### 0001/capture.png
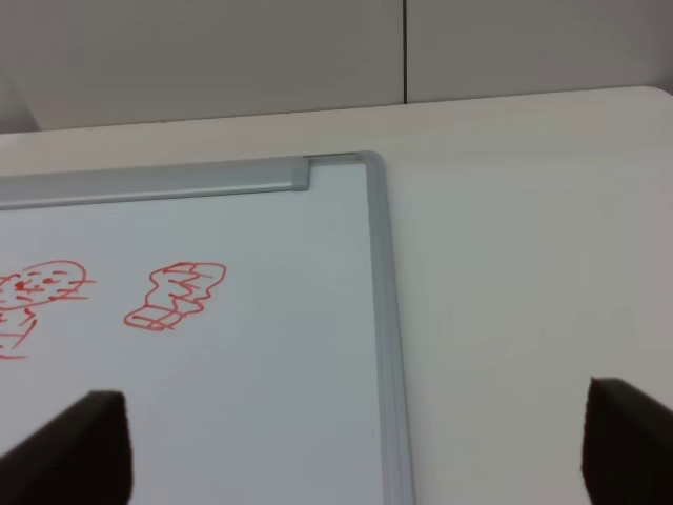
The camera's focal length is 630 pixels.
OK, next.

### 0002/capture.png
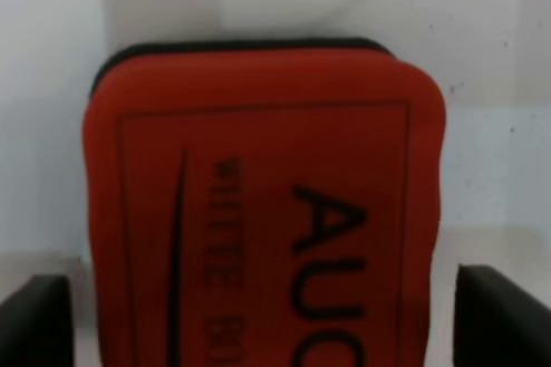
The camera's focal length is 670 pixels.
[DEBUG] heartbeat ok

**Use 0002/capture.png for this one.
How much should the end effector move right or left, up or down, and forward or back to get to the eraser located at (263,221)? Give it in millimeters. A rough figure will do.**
left by 0, then up by 16, then forward by 2

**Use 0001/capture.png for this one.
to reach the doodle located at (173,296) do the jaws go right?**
no

